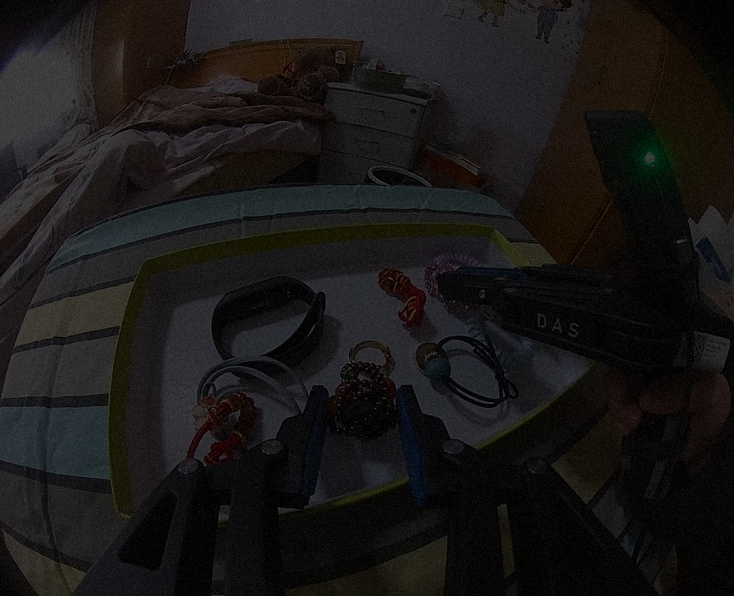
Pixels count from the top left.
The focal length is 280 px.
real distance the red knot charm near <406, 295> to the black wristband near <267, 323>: 9 cm.
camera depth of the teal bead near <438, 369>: 14 cm.
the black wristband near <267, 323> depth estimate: 16 cm.
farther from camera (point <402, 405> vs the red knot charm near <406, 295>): The red knot charm near <406, 295>.
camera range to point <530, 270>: 16 cm.
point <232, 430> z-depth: 11 cm.
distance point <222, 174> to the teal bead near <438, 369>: 78 cm.
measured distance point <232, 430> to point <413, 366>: 10 cm.
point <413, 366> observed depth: 16 cm.
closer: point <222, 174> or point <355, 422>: Point <355, 422>.
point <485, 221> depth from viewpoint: 30 cm.
